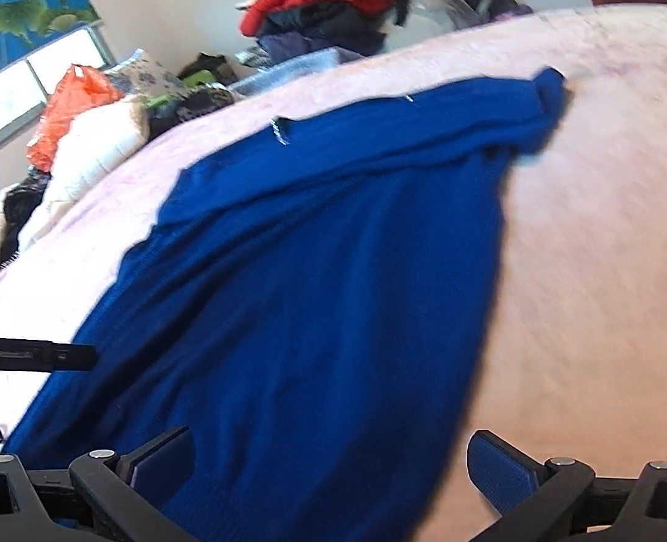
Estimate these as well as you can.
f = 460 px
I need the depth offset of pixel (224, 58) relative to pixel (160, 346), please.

260.0 cm.

